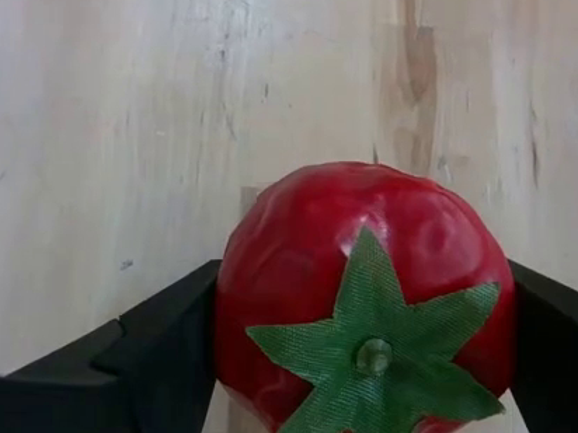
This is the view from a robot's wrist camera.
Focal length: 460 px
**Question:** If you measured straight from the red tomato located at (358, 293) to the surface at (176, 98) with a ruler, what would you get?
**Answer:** 11.1 cm.

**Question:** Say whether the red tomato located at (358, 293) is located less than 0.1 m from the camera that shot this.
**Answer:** Yes.

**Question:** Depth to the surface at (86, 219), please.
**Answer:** 14.9 cm.

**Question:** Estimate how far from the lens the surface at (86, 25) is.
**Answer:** 16.5 cm.

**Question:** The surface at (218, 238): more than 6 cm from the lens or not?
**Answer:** Yes.

